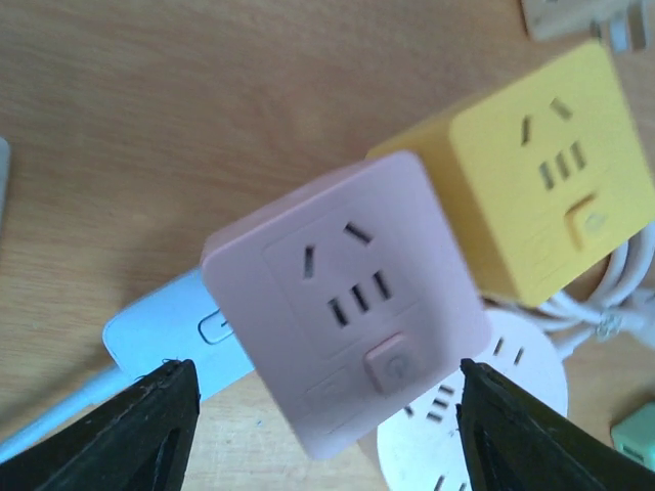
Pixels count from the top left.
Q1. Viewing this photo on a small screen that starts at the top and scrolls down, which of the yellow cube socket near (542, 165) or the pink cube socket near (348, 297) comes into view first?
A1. The yellow cube socket.

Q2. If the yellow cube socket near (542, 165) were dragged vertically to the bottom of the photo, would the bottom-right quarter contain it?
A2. Yes.

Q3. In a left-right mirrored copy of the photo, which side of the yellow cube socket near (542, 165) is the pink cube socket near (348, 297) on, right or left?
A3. Right.

